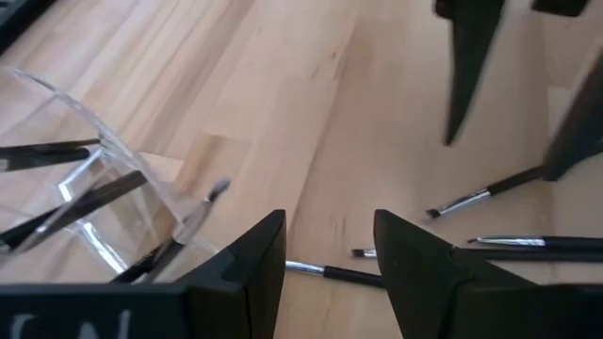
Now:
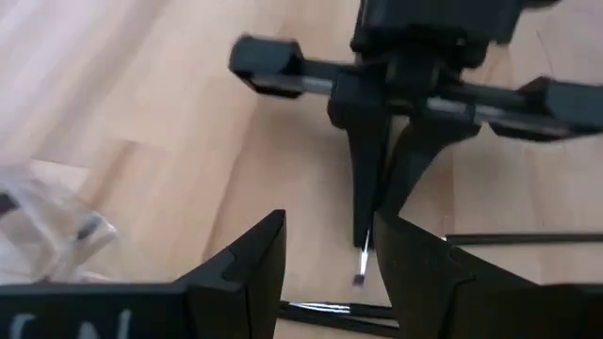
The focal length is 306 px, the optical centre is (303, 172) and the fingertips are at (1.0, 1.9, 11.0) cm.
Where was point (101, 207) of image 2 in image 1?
[195, 192]
